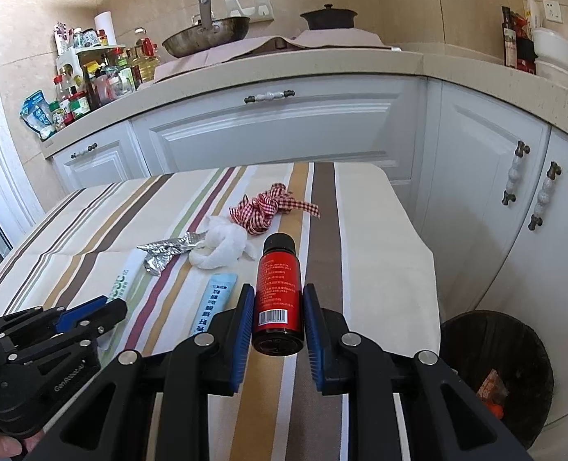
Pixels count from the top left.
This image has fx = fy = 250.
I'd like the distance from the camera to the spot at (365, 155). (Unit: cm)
64.6 cm
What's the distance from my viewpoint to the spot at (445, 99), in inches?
17.9 in
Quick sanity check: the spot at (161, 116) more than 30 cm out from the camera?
Yes
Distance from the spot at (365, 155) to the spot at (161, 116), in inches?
22.0 in
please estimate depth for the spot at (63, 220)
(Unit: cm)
38.0 cm
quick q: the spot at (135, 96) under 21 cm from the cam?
No
